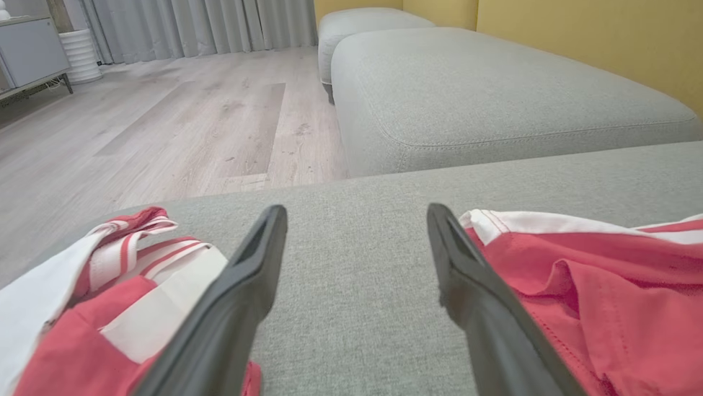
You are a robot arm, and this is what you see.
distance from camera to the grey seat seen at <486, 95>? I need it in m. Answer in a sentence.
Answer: Seen from the camera, the grey seat seen at <486, 95> lies at a depth of 0.581 meters.
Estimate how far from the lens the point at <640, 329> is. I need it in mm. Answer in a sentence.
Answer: Seen from the camera, the point at <640, 329> lies at a depth of 158 millimeters.
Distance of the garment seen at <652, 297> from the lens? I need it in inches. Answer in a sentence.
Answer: In this image, the depth of the garment seen at <652, 297> is roughly 6.6 inches.
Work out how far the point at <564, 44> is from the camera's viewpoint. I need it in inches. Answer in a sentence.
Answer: From where the picture was taken, the point at <564, 44> is about 36.2 inches away.
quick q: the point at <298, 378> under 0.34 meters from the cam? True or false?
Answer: true
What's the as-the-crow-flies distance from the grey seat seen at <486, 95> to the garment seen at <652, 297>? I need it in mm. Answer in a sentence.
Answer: Taking depth into account, the grey seat seen at <486, 95> and the garment seen at <652, 297> are 476 millimeters apart.
